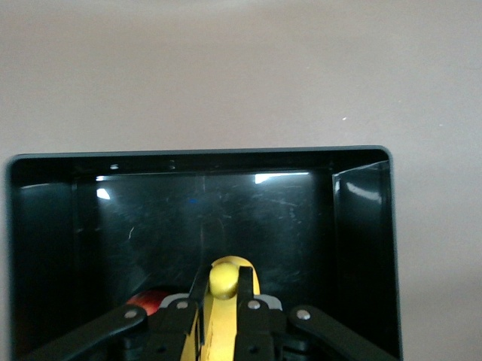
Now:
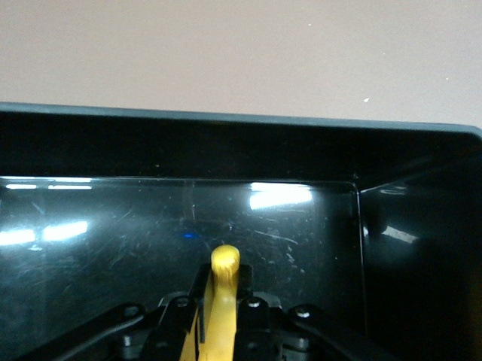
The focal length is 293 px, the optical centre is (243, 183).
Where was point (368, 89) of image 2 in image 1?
[345, 108]
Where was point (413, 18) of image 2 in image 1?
[379, 58]
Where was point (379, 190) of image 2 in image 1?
[346, 174]
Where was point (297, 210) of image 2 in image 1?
[296, 186]
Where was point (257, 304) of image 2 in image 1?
on the gripper
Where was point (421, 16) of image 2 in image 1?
[385, 56]
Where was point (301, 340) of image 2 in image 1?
on the gripper
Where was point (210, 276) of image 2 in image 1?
on the gripper
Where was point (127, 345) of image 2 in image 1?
on the gripper
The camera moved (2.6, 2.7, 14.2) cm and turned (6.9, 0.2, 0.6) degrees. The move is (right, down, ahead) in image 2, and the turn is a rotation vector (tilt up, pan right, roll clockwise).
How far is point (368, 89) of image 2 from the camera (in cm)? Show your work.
Same point in image 1: (345, 108)
Lens distortion: small
With the camera's turn undone = (345, 108) rotated by (-6.9, -0.2, -0.6) degrees = (341, 144)
Disparity in y = 144 - 89 = 55 px
Pixels from centre = 144 - 183 = -39 px
Depth = (focal length * move down - pixels from centre * move ahead) / disparity = (293 * 2.7 - (-39) * 14.2) / 55 = (791.1 - (-553.8)) / 55 = 1344.9 / 55 = 24.5 cm
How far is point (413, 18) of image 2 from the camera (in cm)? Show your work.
Same point in image 1: (379, 58)
Lens distortion: small
With the camera's turn undone = (379, 58) rotated by (-6.9, -0.2, -0.6) degrees = (371, 97)
Disparity in y = 97 - 18 = 79 px
Pixels from centre = 97 - 183 = -86 px
Depth = (focal length * move down - pixels from centre * move ahead) / disparity = (293 * 2.7 - (-86) * 14.2) / 79 = (791.1 - (-1221.2)) / 79 = 2012.3 / 79 = 25.5 cm
